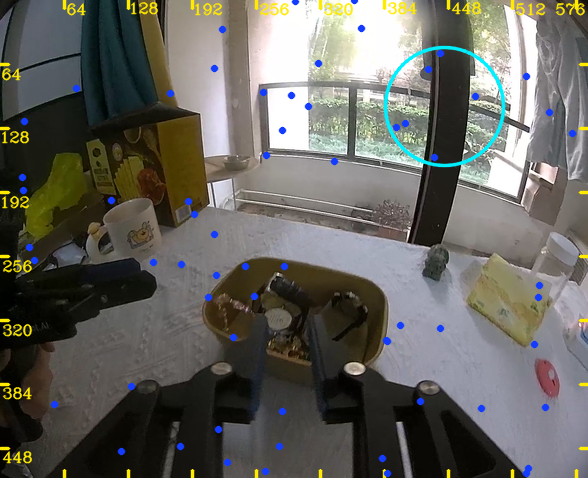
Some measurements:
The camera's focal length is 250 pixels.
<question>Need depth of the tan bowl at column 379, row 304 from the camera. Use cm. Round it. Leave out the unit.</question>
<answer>23</answer>
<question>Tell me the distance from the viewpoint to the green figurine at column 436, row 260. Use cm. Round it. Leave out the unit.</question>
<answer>31</answer>
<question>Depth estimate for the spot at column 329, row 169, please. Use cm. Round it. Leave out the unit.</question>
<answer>190</answer>
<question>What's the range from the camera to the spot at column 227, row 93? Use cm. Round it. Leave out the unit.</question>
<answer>173</answer>
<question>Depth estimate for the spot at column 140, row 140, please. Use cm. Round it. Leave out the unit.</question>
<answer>38</answer>
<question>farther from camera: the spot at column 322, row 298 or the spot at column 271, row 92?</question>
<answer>spot at column 271, row 92</answer>
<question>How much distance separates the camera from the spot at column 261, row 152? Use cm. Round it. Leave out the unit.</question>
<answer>211</answer>
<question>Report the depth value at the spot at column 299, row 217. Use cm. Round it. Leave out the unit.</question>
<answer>206</answer>
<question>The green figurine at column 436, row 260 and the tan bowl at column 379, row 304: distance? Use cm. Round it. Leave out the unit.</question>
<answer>15</answer>
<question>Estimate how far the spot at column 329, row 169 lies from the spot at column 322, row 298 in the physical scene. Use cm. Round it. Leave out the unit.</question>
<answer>176</answer>
